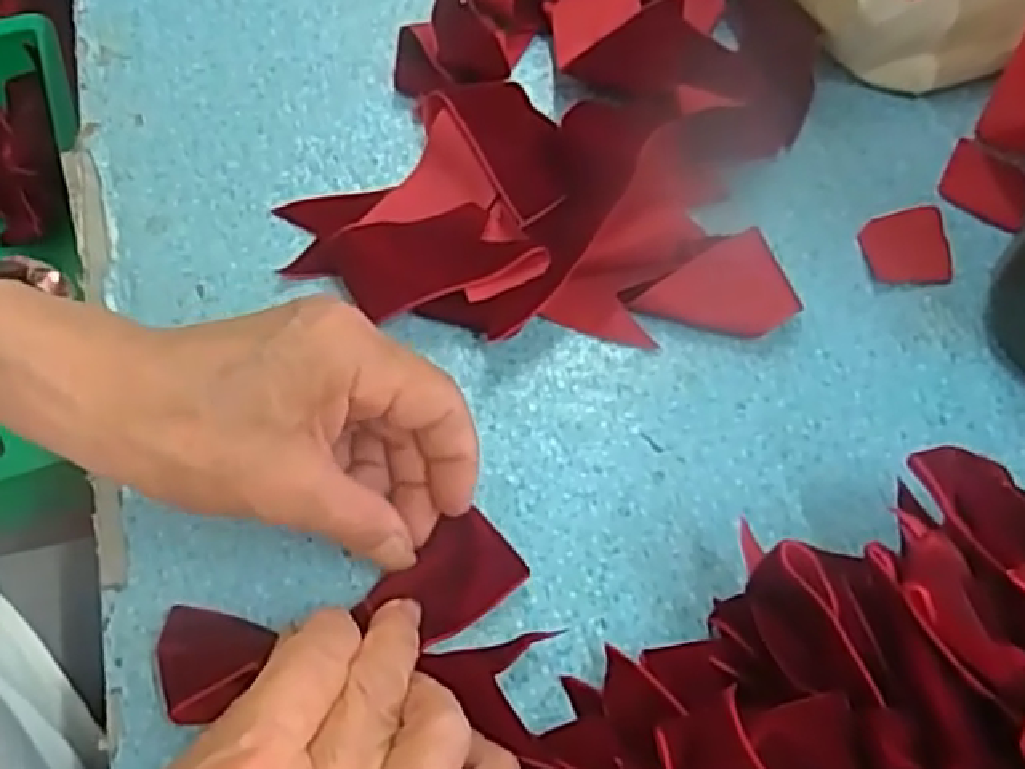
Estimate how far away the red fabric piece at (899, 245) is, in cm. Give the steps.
Edges: (858, 245), (949, 245)
Physical span ≈ 3.7 cm
Apparent span = 949 − 858 = 91 px
Focal length ≈ 950 px
Depth = focal length × physical span ÷ apparent span = 950 × 3.7 ÷ 91 = 38.6 cm
